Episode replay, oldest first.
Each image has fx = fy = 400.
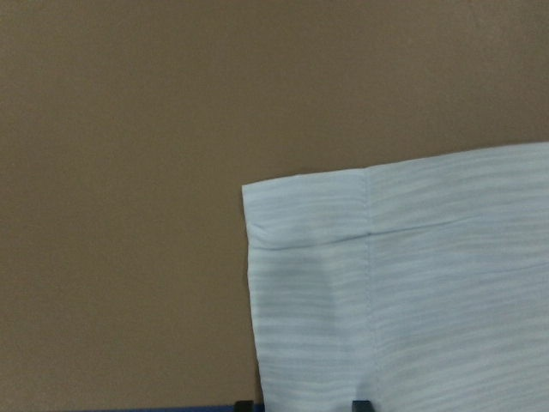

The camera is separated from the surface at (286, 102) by 16.3 centimetres.
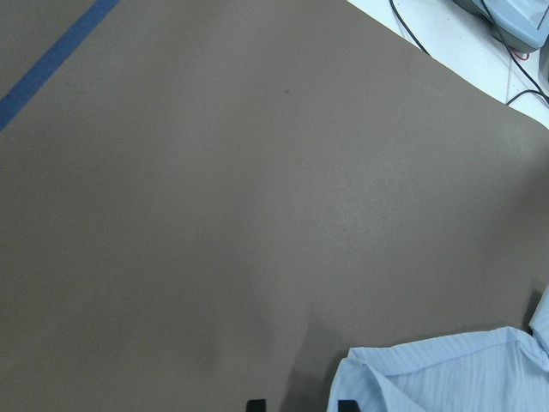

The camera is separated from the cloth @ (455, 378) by 23.4 centimetres.
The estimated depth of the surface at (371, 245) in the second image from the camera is 24.8 centimetres.
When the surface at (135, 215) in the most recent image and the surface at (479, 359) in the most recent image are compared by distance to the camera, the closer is the surface at (135, 215) in the most recent image.
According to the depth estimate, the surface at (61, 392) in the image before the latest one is 15.9 centimetres from the camera.
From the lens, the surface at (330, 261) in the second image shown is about 23.3 centimetres away.
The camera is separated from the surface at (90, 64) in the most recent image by 22.0 centimetres.
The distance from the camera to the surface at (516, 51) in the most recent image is 60.0 centimetres.
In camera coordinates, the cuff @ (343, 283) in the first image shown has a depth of 16.4 centimetres.
